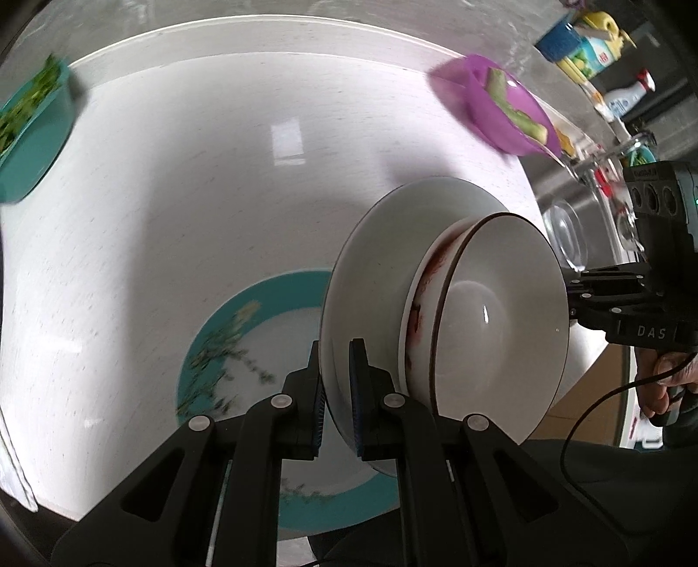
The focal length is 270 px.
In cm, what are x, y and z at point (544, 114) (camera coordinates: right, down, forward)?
(46.9, -39.3, 40.2)

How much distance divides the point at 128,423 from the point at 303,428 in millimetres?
203

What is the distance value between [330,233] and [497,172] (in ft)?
1.16

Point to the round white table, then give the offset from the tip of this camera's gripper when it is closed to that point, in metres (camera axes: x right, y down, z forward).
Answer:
(197, 183), offset (-0.138, -0.130, 0.091)

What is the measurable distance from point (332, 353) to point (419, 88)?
18.94 inches

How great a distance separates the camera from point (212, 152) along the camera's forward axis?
0.23 meters

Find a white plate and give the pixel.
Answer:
(371, 261)

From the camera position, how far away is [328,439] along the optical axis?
20.8 centimetres

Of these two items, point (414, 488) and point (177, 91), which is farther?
point (177, 91)

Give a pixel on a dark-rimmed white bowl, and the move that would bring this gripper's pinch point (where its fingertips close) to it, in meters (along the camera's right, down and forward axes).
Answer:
(502, 314), offset (0.119, -0.012, 0.046)

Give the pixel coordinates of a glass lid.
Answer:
(567, 240)

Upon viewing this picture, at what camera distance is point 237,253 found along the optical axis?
0.729 ft

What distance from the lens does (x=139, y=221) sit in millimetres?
196

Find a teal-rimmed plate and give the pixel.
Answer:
[244,331]

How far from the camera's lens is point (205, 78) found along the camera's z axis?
0.803 ft

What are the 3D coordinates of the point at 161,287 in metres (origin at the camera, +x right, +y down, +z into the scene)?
(-0.156, 0.004, 0.197)

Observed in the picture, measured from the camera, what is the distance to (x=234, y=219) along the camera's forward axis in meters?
0.23

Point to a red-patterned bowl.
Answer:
(419, 314)

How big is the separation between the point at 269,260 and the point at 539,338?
233 millimetres

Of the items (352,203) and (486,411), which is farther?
(352,203)

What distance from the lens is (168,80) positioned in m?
0.23

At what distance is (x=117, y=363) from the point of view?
6.50 inches

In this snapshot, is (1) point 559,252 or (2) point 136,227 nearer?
(2) point 136,227
